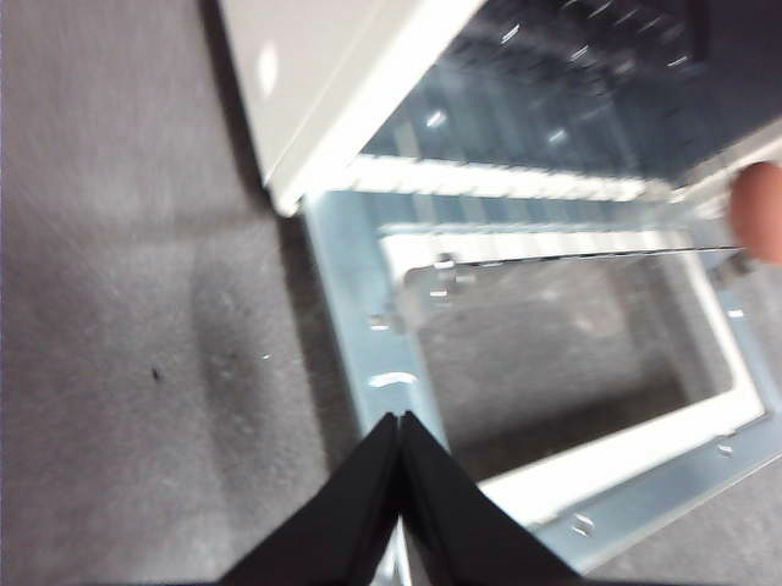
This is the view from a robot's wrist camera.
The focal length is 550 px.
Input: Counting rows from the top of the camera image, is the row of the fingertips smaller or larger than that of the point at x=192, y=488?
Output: smaller
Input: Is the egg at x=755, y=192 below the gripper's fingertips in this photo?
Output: no
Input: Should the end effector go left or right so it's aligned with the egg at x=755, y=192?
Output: right
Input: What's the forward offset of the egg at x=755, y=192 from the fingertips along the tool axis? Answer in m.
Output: approx. 0.196 metres
